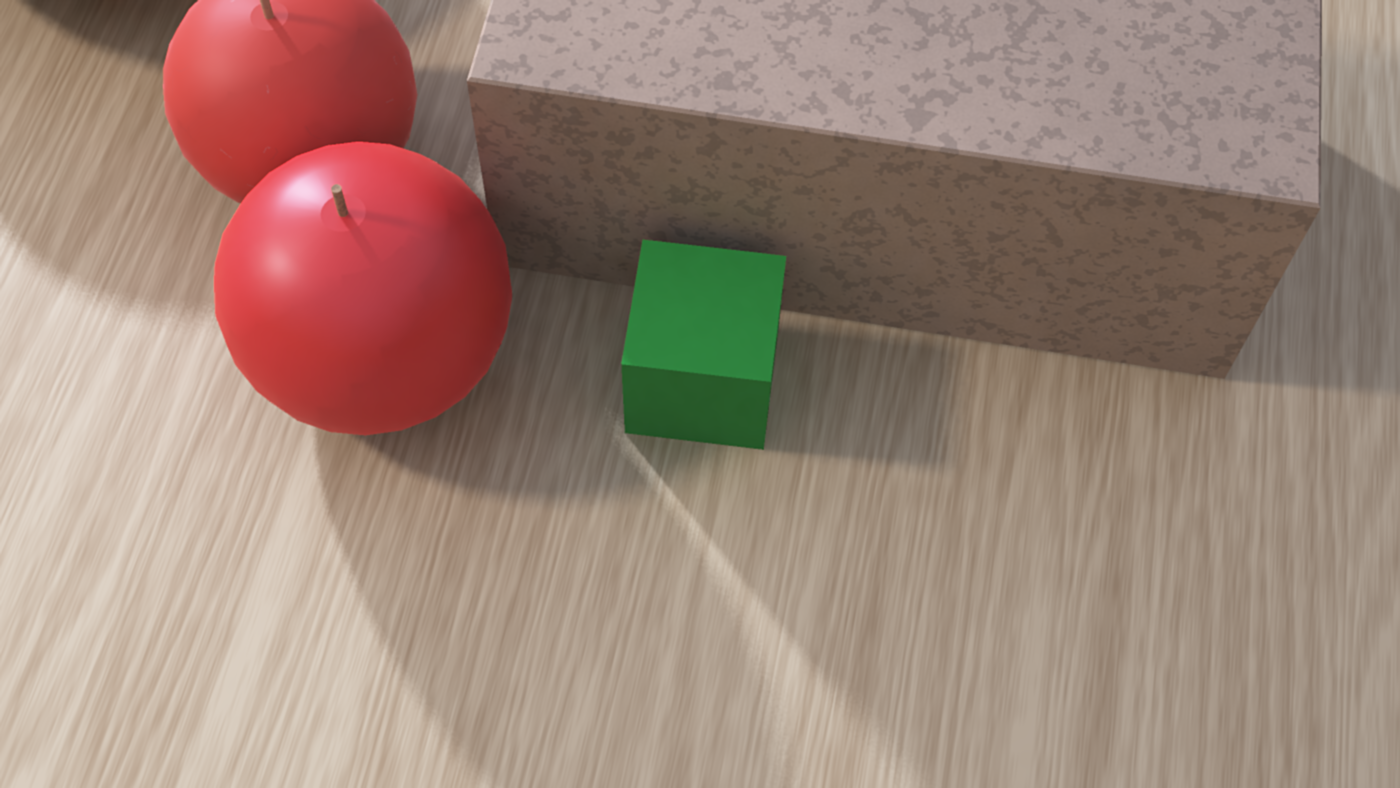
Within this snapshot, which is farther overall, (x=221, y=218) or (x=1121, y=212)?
(x=221, y=218)

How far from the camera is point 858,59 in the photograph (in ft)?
1.428

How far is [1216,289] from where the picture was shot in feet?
1.486

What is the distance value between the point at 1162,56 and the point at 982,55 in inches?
1.75

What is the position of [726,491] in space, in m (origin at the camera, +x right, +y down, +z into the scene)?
(0.007, 0.026, 0.472)

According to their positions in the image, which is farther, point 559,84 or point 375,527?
point 375,527

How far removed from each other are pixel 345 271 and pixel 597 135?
7.1 centimetres

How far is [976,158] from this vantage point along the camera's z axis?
0.423 meters

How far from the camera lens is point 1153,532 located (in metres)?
0.468

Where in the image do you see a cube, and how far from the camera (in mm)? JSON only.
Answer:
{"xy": [702, 344], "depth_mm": 449}

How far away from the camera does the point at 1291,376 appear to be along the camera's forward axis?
49.1cm

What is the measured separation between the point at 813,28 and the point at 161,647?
22.5 cm

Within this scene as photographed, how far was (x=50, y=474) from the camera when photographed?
471mm

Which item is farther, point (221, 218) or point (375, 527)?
point (221, 218)

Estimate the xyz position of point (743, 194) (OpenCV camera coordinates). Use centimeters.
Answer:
(1.1, -5.1, 45.3)

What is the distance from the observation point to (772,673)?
0.447 meters

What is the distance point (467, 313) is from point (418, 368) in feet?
0.060

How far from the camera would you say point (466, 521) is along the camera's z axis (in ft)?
1.530
